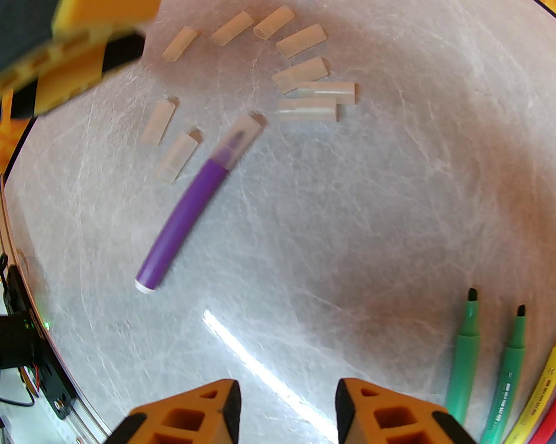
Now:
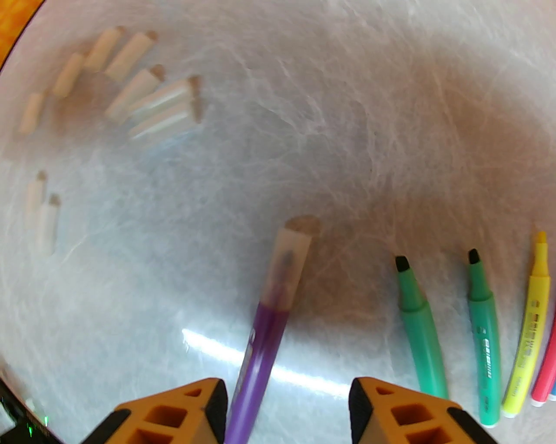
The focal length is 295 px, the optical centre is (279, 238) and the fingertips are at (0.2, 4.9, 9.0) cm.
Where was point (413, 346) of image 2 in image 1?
[456, 367]
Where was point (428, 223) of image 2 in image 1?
[497, 273]
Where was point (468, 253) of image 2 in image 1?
[518, 307]
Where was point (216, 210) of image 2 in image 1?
[346, 198]
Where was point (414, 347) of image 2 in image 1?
[457, 368]
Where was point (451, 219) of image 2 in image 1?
[514, 276]
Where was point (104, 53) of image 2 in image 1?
[276, 27]
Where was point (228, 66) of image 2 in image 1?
[388, 89]
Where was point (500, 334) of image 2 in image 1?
[518, 386]
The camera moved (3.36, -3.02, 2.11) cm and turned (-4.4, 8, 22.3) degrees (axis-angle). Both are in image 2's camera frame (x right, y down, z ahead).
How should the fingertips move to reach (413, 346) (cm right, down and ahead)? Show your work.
Same point in image 1: (456, 367)
Lens distortion: small
Corrected for the turn = (456, 367) rotated by (4.4, -8, -22.3) degrees = (429, 272)
Disparity in y = 272 - 346 = -74 px
Pixels from centre = 272 - 238 = 34 px
Depth = (focal length × move down - pixels from centre × move ahead) / disparity = (295 × (-3.02) - 34 × 2.11) / (-74) = (-890.9 - 71.74) / (-74) = -962.64 / (-74) = 13.0 cm
Right of the camera ≈ 6.8 cm
Down from the camera ≈ 5.5 cm
Offset = (right, down, depth) - fingertips = (6.8, 5.5, 13.0) - (0.2, 4.9, 9.0) = (6.6, 0.6, 4.0) cm
Between the fingers? no
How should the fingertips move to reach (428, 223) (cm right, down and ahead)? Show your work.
Same point in image 1: (497, 273)
Lens distortion: too large to triangulate
Depth by eye ≈ 13.3 cm
Right of the camera ≈ 7.4 cm
Down from the camera ≈ -0.7 cm
Offset = (right, down, depth) - fingertips = (7.4, -0.7, 13.3) - (0.2, 4.9, 9.0) = (7.2, -5.6, 4.3) cm
Between the fingers? no
